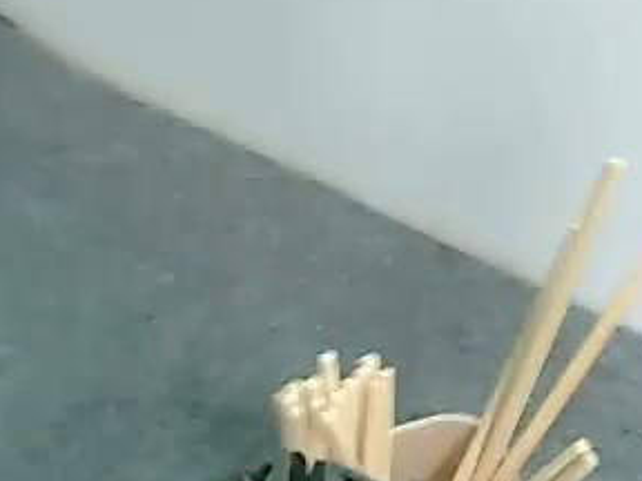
pixel <475, 168> depth estimate: 59.4 cm
distance camera to pixel <308, 372>: 54.9 cm
line length pixel <154, 212> to pixel <475, 168>: 20.5 cm
pixel <538, 192> z distance from camera: 57.5 cm
